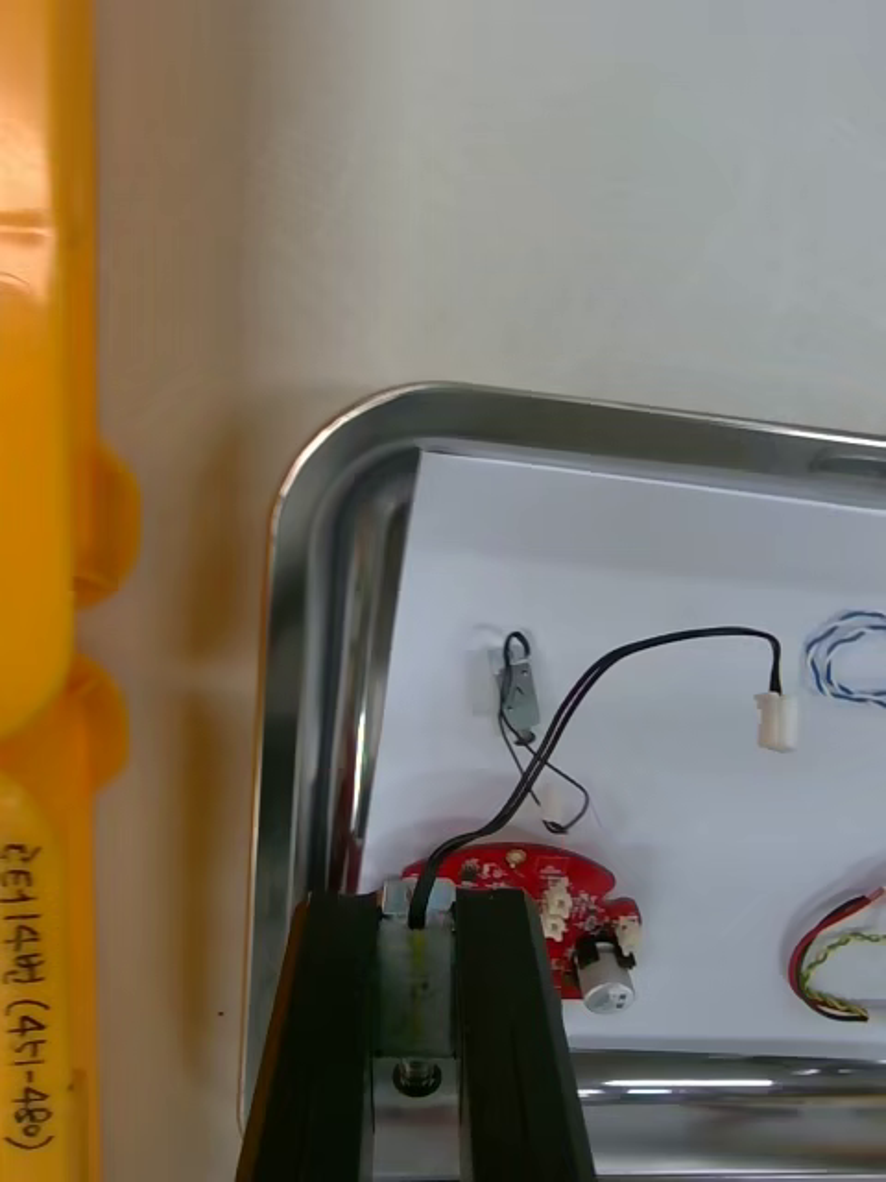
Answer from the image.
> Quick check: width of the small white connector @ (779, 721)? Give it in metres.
0.013 metres
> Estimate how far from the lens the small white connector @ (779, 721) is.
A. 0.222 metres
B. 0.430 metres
A. 0.222 metres
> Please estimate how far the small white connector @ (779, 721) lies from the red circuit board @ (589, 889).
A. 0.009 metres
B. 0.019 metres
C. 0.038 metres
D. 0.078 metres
D. 0.078 metres
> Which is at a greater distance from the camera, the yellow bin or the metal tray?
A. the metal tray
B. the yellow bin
A. the metal tray
